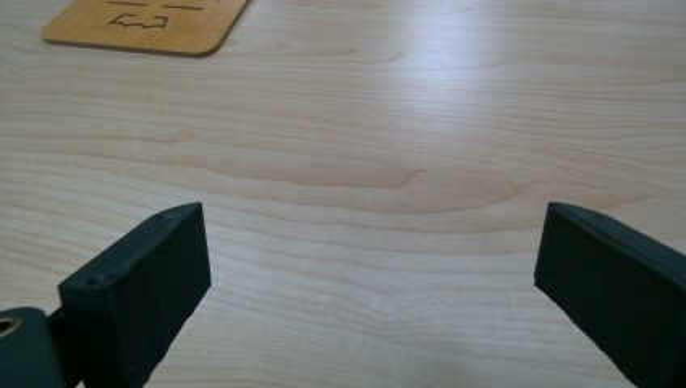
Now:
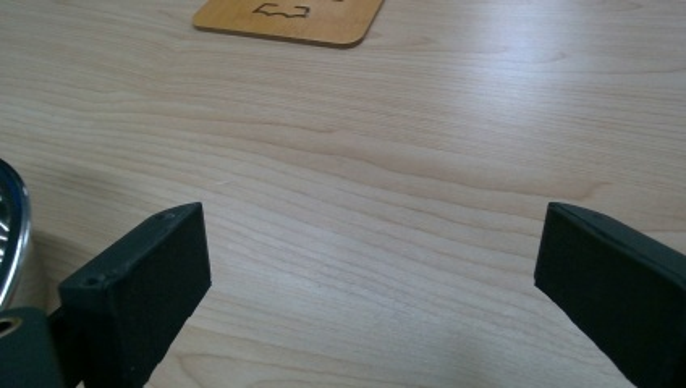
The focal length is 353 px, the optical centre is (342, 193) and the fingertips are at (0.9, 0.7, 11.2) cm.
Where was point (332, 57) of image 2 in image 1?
[186, 67]
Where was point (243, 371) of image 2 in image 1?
out of view
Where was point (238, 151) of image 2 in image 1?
[78, 168]
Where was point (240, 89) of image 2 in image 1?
[87, 104]
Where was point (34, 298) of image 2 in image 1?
out of view
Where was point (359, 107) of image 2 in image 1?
[207, 115]
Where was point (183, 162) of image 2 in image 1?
[16, 184]
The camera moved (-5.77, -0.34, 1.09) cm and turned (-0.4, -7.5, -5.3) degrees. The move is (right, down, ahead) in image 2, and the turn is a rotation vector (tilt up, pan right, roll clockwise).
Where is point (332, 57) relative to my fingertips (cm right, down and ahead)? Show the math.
Same point in image 1: (186, 67)
Lens distortion: small
Without the rotation = (186, 67) rotated by (0.4, 7.5, 5.3) degrees = (250, 59)
Shift in x = 250 - 332 = -82 px
Pixels from centre = 250 - 342 = -92 px
Depth = (focal length * move right - pixels from centre * move ahead) / shift = (353 * (-5.77) - (-92) * 1.09) / (-82) = (-2036.81 - (-100.28)) / (-82) = -1936.53 / (-82) = 23.6 cm
Right of the camera = (x - centre x) * depth / focal length = (332 - 342) * 23.6 / 353 = -0.7 cm
Down from the camera = (y - centre y) * depth / focal length = (57 - 193) * 23.6 / 353 = -9.1 cm
From the fingertips = (right, down, depth) - fingertips = (-0.7, -9.1, 23.6) - (0.9, 0.7, 11.2) = (-1.6, -9.8, 12.4) cm
Between the fingers? no
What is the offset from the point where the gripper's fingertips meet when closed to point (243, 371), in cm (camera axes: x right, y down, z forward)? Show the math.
Same point in image 1: out of view, so can't triangulate
Depth ≈ 13.3 cm
Right of the camera = (x - centre x) * depth / focal length = (243 - 342) * 13.3 / 353 = -3.7 cm
Down from the camera = (y - centre y) * depth / focal length = (371 - 193) * 13.3 / 353 = 6.7 cm
From the fingertips = (right, down, depth) - fingertips = (-3.7, 6.7, 13.3) - (0.9, 0.7, 11.2) = (-4.6, 6.0, 2.1) cm
Between the fingers? no
